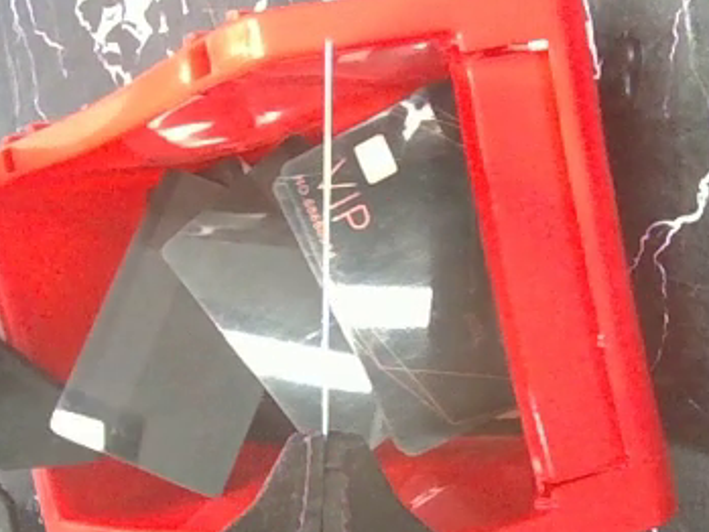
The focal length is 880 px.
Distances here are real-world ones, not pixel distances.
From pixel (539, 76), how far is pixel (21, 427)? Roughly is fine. I get 7 in.
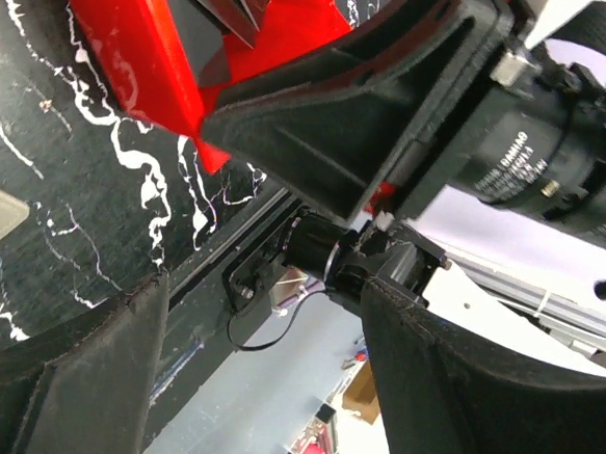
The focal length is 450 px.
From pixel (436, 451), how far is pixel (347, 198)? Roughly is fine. I get 5 in.
